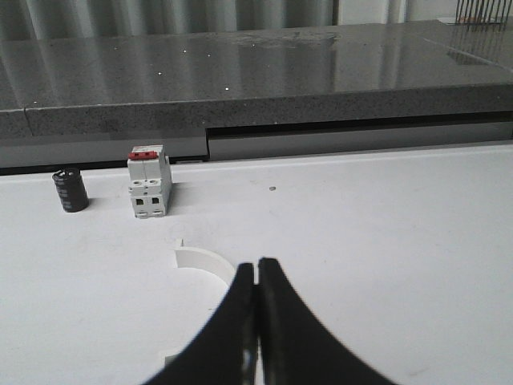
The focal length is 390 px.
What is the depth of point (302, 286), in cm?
35.6
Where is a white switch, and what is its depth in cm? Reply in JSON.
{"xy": [148, 182], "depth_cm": 44.7}
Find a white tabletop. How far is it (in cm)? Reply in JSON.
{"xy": [385, 241], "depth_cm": 40.9}
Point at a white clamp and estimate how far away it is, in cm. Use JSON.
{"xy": [199, 261], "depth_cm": 37.7}
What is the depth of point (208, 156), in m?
0.583
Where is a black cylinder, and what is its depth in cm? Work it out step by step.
Position in the image: (71, 190)
Opposite edges: (64, 167), (77, 211)
Apparent size = √((77 - 64)² + (211 - 167)²) = 46 px
Actual size ≈ 5.5 cm
Depth = focal length · actual size / apparent size = 390 · 5.5 / 46 = 46.6 cm
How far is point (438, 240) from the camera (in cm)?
40.7
